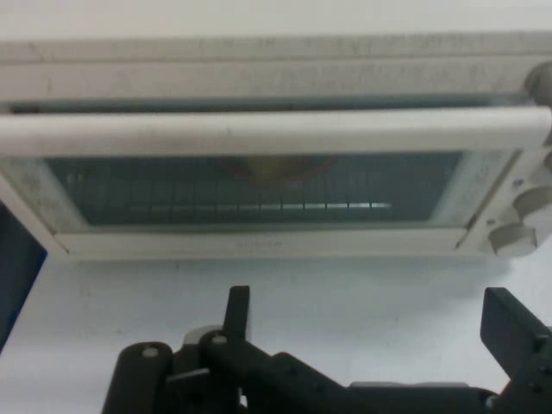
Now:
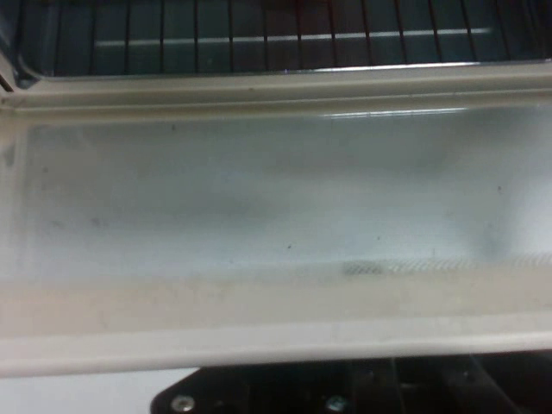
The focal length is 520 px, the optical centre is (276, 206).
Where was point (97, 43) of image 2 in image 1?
[132, 208]
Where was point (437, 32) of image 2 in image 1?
[349, 205]
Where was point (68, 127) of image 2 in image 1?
[106, 261]
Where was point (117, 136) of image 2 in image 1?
[137, 268]
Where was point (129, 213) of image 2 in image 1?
[141, 321]
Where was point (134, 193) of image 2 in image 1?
[145, 307]
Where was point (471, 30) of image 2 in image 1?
[371, 205]
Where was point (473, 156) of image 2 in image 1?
[372, 289]
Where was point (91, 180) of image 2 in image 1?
[118, 298]
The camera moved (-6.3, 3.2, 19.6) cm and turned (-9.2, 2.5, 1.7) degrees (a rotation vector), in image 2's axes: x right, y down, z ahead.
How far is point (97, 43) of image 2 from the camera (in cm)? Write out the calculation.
Same point in image 1: (132, 208)
Lens distortion: small
With the camera's turn undone = (132, 208) rotated by (9.2, -2.5, -1.7) degrees = (104, 128)
Disparity in y = 128 − 43 = 85 px
Pixels from centre = 128 − 206 = -78 px
Depth = (focal length × move down − pixels from centre × move ahead) ÷ disparity = (520 × 3.2 − (-78) × 19.6) ÷ 85 = (1664 − (-1528.8)) ÷ 85 = 3192.8 ÷ 85 = 37.6 cm
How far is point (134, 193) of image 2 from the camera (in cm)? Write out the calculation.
Same point in image 1: (145, 307)
Lens distortion: small
With the camera's turn undone = (145, 307) rotated by (9.2, -2.5, -1.7) degrees = (125, 227)
Disparity in y = 227 − 193 = 34 px
Pixels from centre = 227 − 206 = 21 px
Depth = (focal length × move down − pixels from centre × move ahead) ÷ disparity = (520 × 3.2 − 21 × 19.6) ÷ 34 = (1664 − 411.6) ÷ 34 = 1252.4 ÷ 34 = 36.8 cm
